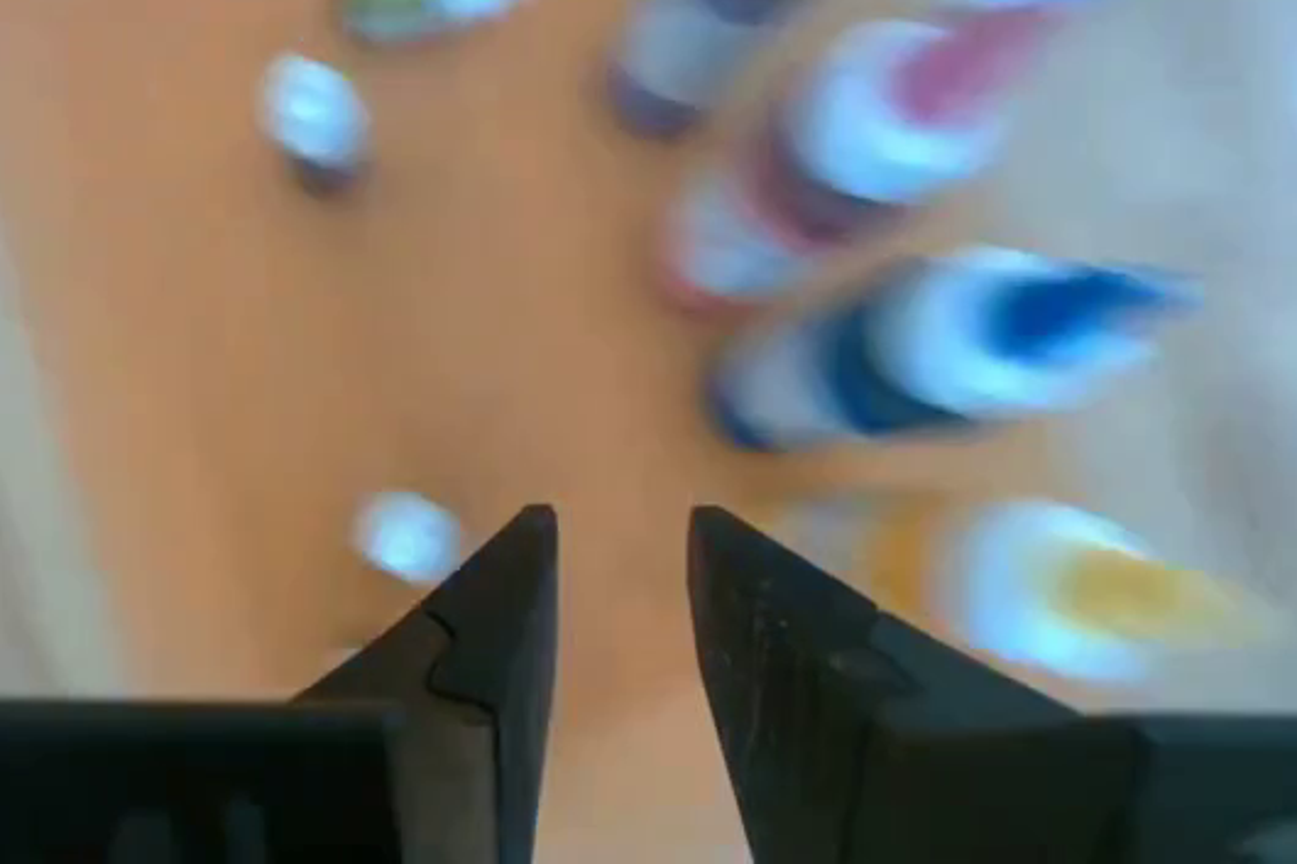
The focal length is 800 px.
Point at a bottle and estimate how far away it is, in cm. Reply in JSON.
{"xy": [992, 334], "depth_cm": 13.1}
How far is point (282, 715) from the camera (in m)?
0.036
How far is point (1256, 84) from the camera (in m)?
0.276
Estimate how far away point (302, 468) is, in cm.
20.2
